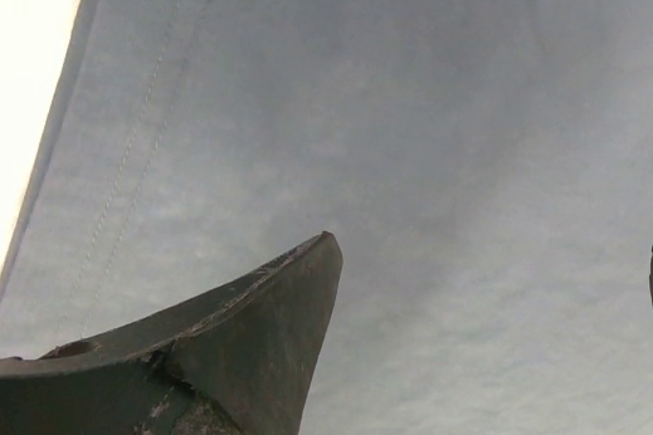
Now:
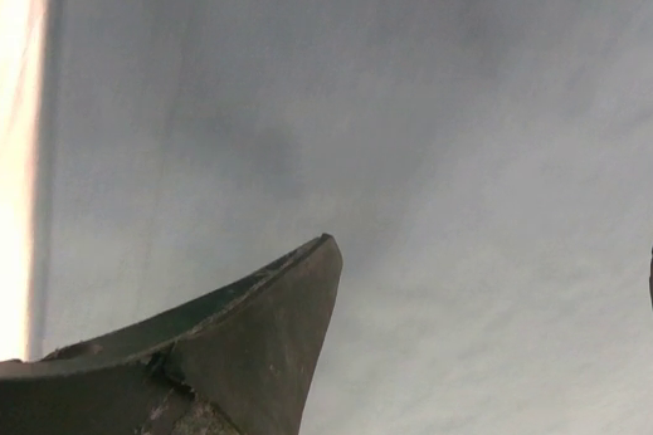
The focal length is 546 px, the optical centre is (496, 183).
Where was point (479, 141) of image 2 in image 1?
[536, 28]
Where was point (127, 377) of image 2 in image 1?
on the gripper
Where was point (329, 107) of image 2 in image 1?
out of view
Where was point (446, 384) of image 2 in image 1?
[488, 355]
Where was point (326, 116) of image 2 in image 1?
out of view
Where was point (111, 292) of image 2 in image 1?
[174, 129]
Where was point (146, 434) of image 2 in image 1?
on the gripper
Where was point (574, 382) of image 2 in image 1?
[625, 394]
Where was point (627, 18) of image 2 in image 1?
out of view
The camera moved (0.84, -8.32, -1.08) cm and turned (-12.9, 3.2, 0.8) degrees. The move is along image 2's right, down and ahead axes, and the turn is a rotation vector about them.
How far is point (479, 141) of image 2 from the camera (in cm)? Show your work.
In image 1: (536, 28)
Lens distortion: small
Without the rotation = (536, 28) rotated by (12.9, -3.2, -0.8) degrees = (504, -116)
Parallax in y = -116 - 141 = -257 px
Pixels from centre = -116 - 183 = -299 px
Depth = (focal length · move down - pixels from centre · move ahead) / parallax = (546 · (-8.32) - (-299) · (-1.08)) / (-257) = (-4542.72 - 322.92) / (-257) = -4865.64 / (-257) = 18.9 cm
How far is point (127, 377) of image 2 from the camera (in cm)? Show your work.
In image 1: it moves with the camera, so can't triangulate
Estimated depth ≈ 6.3 cm
